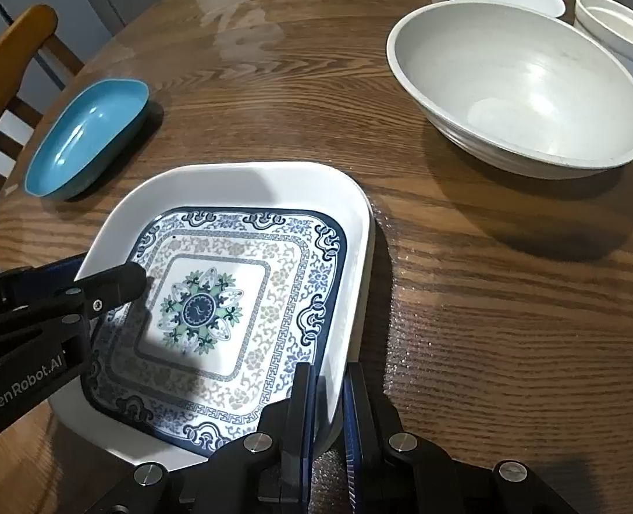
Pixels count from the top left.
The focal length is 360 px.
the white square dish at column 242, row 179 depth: 6.9in
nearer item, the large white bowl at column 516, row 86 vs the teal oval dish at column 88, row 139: The large white bowl
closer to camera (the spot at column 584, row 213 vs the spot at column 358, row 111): The spot at column 584, row 213
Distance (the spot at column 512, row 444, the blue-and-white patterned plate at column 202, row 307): 5.9in
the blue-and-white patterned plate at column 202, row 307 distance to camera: 6.1in
